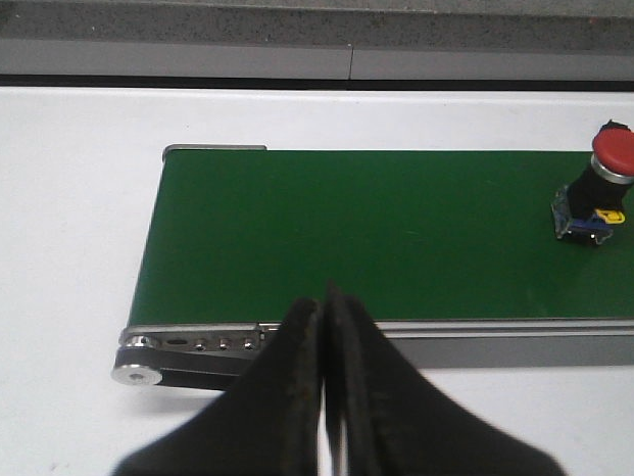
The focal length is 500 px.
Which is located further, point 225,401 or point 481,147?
point 481,147

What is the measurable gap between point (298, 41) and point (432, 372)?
34.2cm

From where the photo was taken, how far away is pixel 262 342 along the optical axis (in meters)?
0.31

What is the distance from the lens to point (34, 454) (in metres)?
0.32

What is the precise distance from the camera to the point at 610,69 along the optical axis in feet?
1.78

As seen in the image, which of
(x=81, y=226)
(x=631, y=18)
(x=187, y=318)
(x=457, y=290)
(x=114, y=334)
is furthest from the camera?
(x=631, y=18)

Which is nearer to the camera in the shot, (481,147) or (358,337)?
(358,337)

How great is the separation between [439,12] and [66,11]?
0.35 m

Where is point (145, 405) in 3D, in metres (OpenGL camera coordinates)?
(-0.113, -0.110, -0.341)

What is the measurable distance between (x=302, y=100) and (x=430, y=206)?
9.41 inches

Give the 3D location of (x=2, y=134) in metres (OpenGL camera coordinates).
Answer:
(-0.301, 0.099, -0.485)

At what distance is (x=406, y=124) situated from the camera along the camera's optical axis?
1.726ft

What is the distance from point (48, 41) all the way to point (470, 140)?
0.43 meters

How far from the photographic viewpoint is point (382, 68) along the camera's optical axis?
1.773 feet

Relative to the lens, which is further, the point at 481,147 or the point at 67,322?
the point at 481,147

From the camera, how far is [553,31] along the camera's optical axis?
0.50m

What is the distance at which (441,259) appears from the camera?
0.34 metres

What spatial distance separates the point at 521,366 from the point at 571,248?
0.09 meters

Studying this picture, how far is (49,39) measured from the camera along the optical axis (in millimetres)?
495

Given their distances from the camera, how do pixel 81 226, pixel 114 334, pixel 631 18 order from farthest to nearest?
pixel 631 18, pixel 81 226, pixel 114 334

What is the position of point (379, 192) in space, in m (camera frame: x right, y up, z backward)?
(0.046, 0.034, -0.371)

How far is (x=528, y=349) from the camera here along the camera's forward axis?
1.152ft

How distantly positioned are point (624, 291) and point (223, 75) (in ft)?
1.39
